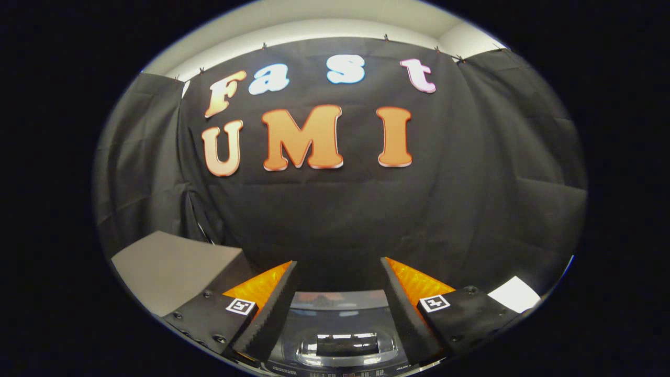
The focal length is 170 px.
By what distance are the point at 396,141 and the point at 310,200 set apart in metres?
0.52

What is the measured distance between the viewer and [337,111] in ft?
2.31

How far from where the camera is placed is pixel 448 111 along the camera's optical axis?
0.66m

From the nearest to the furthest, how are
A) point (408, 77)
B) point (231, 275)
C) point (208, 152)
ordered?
1. point (231, 275)
2. point (408, 77)
3. point (208, 152)

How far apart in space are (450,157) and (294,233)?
3.043ft

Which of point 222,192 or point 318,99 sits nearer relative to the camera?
point 318,99

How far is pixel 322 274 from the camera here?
909 mm

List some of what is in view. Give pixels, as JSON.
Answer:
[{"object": "white sheet", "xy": [515, 294]}, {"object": "washer lid", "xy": [340, 314]}]

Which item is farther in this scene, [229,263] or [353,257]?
[353,257]

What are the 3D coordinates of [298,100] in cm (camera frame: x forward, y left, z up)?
(69.9, 19.7, 52.8)

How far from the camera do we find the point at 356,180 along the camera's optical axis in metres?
0.78

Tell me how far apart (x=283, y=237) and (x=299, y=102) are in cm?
80.5

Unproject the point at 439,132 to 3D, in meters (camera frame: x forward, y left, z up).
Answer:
(0.693, -0.501, 0.358)

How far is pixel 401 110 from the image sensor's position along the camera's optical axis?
683 mm

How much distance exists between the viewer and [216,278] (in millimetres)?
221

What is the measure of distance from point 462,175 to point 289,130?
0.92m

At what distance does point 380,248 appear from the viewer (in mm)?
841

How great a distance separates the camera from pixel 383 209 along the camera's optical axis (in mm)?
789
